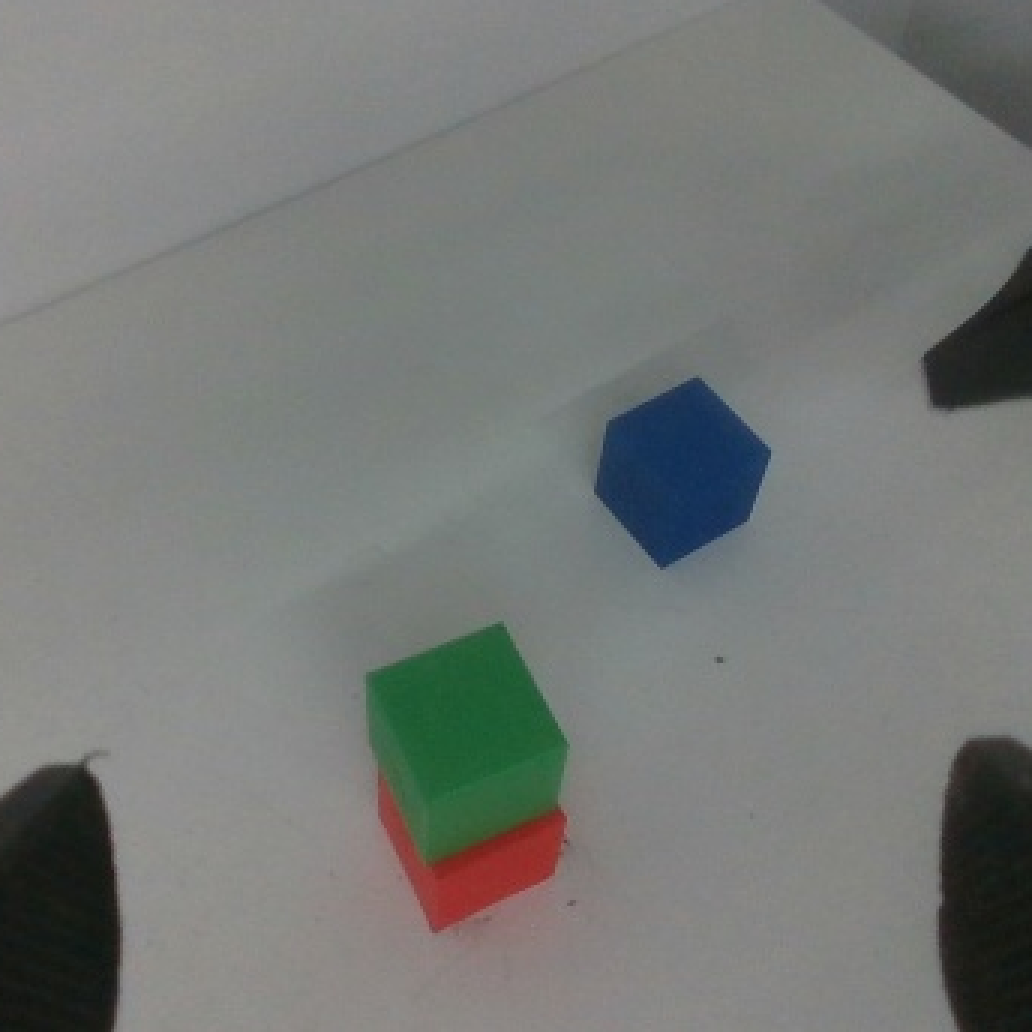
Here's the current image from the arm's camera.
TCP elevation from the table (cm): 37.7
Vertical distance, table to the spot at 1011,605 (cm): 0.0
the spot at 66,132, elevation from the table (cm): 8.7
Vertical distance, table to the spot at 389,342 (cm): 0.0
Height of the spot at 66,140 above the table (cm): 8.4
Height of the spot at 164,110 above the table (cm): 7.9
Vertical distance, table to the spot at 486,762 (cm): 10.9
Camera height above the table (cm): 49.1
